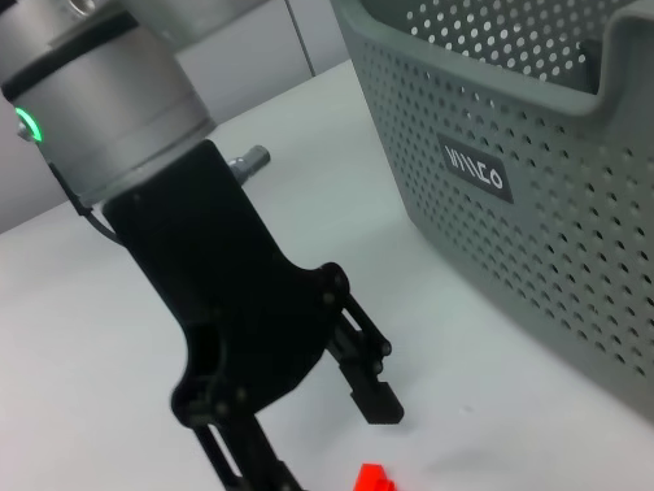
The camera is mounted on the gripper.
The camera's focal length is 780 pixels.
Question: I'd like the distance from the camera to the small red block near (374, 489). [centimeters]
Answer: I'd say 33.4cm.

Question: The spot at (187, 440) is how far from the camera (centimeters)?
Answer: Estimated at 41.9cm.

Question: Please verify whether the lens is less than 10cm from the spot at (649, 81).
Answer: no

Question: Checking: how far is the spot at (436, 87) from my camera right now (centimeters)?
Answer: Looks like 33.4cm.

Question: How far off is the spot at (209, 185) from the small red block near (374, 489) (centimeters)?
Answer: They're about 15.1cm apart.

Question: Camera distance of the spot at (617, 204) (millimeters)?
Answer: 261mm or so.

